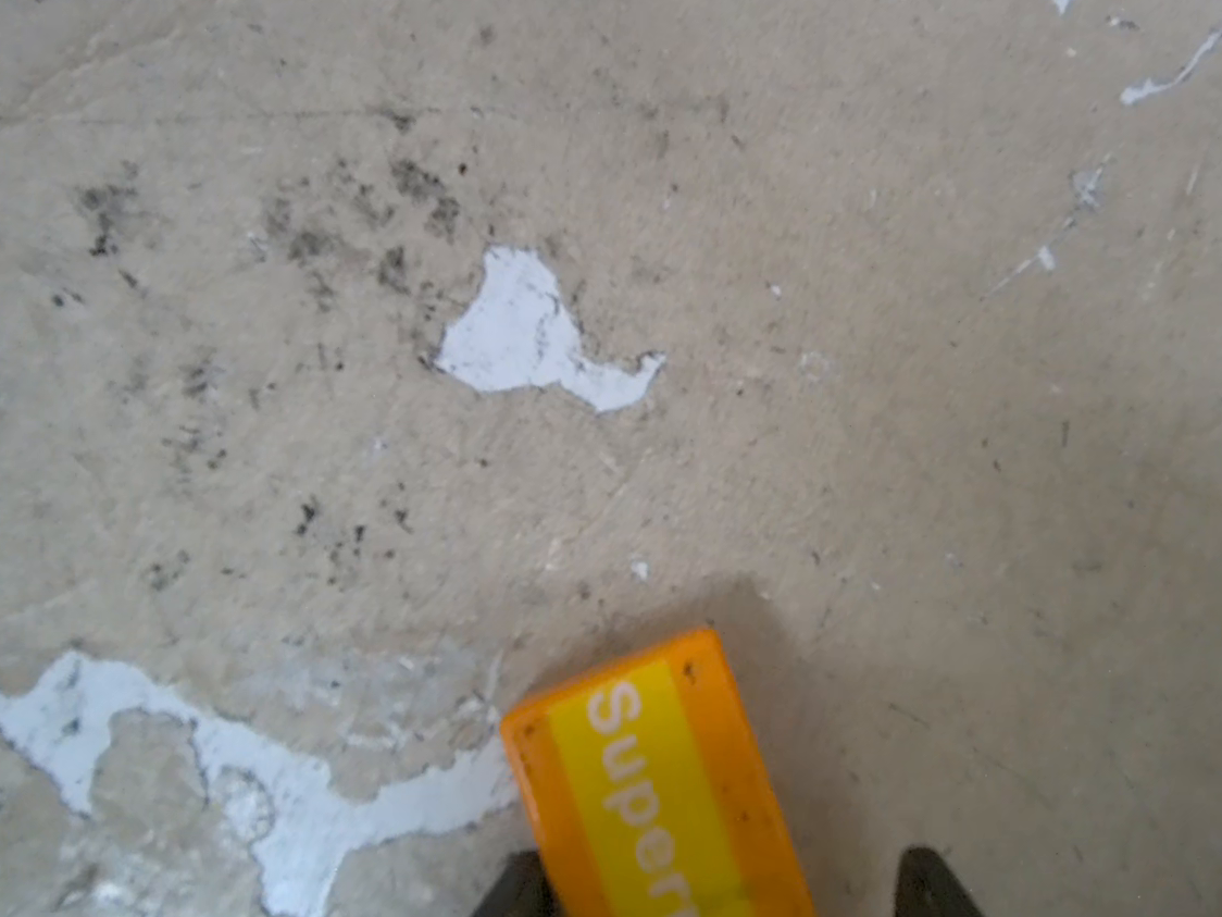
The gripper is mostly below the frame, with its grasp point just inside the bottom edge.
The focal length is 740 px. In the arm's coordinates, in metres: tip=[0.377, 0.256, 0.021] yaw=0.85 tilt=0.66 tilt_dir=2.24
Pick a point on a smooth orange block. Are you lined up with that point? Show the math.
Smooth orange block: at (661, 832)
Spot straight below the gripper: (712, 897)
Gap right in the image ~ -0.007 m
Gap up in the image ~ 0.010 m
Image right, in the arm's axes = (cos(yaw), sin(yaw)) = (cos(0.85), sin(0.85)) = (0.660, 0.751)
Image up, in the arm's axes = (-sin(yaw), cos(yaw)) = (-0.751, 0.660)
Move = gap right * image right + gap up * image up = -0.007 * (0.660, 0.751) + 0.010 * (-0.751, 0.660) = (-0.012, 0.001) m
Target = tip + move = (0.377, 0.256) + (-0.012, 0.001) = (0.365, 0.257) m
Distance to move = sqrt((-0.012)**2 + 0.001**2) = 0.012 m
Lined up (within 0.02 m)? 0.012 < 0.02, so yes
